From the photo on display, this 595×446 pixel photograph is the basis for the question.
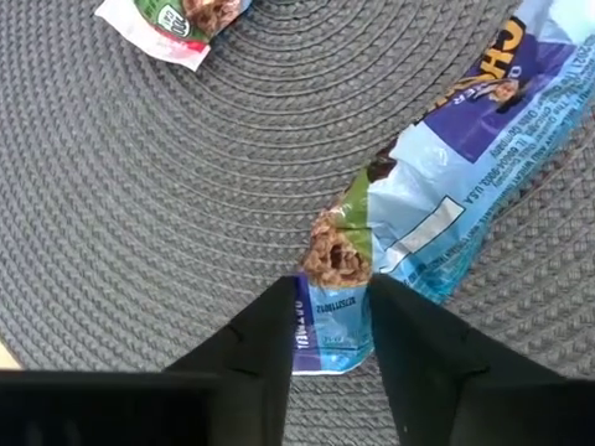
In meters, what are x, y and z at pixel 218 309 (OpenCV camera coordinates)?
(-0.025, 0.027, 0.124)

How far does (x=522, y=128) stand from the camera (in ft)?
0.334

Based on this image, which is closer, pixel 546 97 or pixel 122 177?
pixel 546 97

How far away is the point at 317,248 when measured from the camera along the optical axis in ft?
0.357

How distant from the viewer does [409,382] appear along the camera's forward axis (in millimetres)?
78

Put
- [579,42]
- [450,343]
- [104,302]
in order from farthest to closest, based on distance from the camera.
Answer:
[104,302] > [579,42] > [450,343]

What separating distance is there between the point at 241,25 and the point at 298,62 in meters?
0.025

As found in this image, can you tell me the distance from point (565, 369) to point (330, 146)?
0.088 meters

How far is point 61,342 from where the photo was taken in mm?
145

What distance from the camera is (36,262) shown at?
151 mm

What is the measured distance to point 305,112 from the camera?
125mm

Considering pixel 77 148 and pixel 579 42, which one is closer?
pixel 579 42

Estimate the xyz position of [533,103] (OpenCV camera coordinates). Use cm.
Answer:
(5.9, -3.0, 10.2)

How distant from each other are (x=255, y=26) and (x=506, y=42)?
0.245 ft

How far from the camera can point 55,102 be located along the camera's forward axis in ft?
0.496

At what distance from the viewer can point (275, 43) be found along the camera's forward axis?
0.129 m

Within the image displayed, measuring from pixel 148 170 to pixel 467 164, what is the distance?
0.103 meters
